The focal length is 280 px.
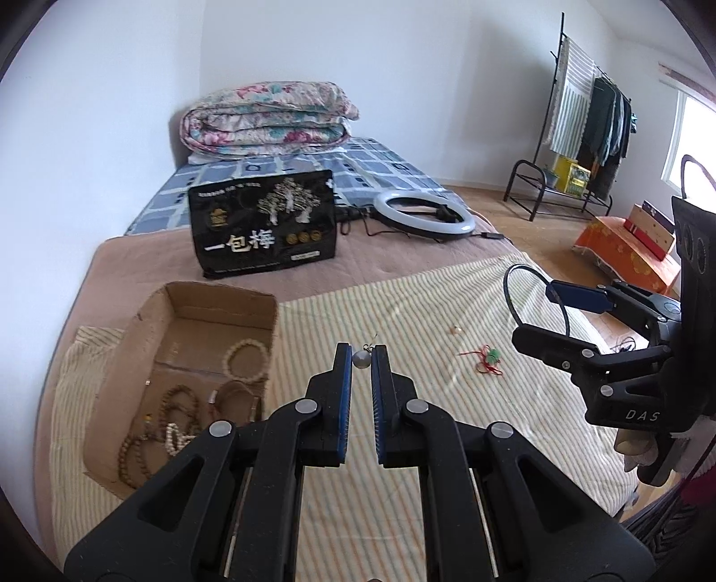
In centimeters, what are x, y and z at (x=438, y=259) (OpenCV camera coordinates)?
(15.4, -4.5, 52.3)

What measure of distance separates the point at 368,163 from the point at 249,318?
0.930m

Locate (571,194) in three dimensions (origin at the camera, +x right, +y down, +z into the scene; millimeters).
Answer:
(1777, -734, 1715)

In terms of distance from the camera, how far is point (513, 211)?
1.755 metres

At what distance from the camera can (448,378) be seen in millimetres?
315

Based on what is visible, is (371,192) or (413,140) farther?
(413,140)

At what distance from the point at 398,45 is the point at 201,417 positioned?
73.37 inches

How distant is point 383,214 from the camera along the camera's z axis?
589mm

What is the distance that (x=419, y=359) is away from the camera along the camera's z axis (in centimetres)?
33.4

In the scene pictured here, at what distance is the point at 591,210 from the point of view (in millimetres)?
2330

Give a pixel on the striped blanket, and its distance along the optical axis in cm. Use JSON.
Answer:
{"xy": [403, 314], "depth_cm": 39.3}

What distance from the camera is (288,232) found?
0.427 meters

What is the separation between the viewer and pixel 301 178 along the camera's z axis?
1.316 feet

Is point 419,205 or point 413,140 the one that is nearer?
point 419,205

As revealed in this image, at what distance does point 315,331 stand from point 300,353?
38mm

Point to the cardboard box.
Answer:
(269, 323)

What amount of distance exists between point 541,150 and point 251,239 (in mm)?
2162

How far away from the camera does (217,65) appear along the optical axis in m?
0.987

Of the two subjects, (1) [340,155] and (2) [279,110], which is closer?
(2) [279,110]
